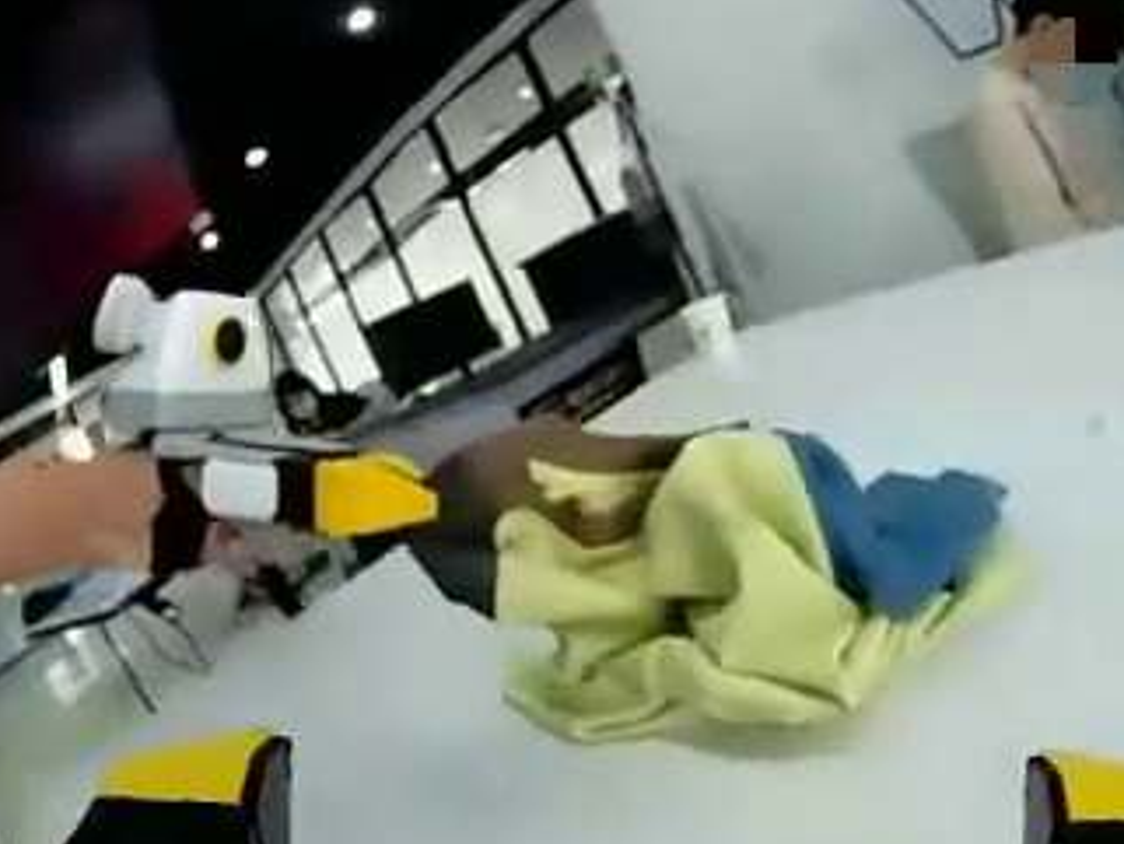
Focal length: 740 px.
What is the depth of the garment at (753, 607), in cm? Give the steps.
Actual span ≈ 11.0 cm
Endpoints: (740, 434), (762, 723)
Span in the image = √((762 − 740)² + (723 − 434)²) = 290 px
Distance = focal length × actual span ÷ span in the image = 740 × 11.0 ÷ 290 = 28.1 cm
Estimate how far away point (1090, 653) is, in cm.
22.4
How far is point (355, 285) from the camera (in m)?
5.673
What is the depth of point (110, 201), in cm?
68.8
